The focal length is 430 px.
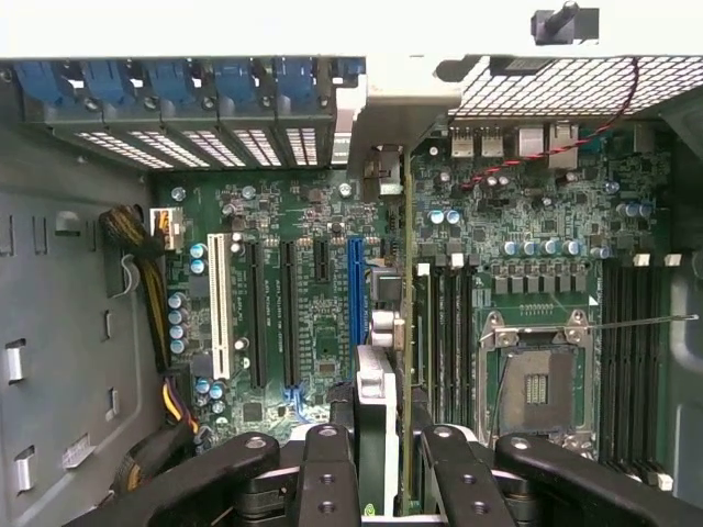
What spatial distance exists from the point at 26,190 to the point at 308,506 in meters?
0.149

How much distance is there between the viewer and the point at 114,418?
209 mm

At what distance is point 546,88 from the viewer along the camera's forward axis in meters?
0.188

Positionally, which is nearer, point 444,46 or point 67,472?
point 444,46

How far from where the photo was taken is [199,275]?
25.9 cm

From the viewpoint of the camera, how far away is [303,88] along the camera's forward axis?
146 mm

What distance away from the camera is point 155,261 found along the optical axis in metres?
0.240

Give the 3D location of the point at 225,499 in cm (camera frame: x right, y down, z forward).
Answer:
(-2.6, 4.8, 9.0)

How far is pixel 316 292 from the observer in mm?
267

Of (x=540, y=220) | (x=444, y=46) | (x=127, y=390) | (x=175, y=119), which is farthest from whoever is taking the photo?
(x=540, y=220)

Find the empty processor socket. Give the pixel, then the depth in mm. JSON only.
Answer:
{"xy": [538, 384], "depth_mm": 278}

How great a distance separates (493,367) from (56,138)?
25.9 cm

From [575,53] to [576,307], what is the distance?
19.8 centimetres

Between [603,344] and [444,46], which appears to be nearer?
[444,46]

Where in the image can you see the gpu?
(408, 329)

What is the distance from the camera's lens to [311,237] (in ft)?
0.870

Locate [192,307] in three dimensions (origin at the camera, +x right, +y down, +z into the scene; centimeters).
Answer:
(-9.6, 2.4, 26.2)

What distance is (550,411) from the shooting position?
0.278 meters

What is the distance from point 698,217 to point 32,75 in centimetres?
33.7
